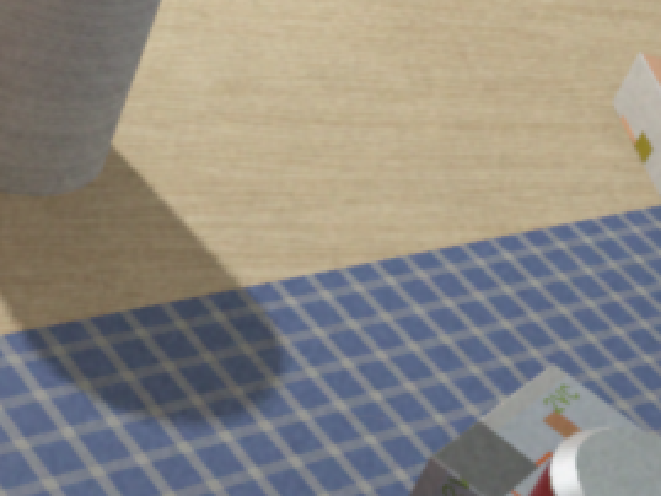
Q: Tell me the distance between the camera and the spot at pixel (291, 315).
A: Around 63.8 centimetres.
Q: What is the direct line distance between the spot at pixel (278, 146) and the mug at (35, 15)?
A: It's about 16.7 centimetres.
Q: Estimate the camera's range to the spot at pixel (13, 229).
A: Close to 61.7 centimetres.
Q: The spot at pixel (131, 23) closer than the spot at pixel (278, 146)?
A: Yep.
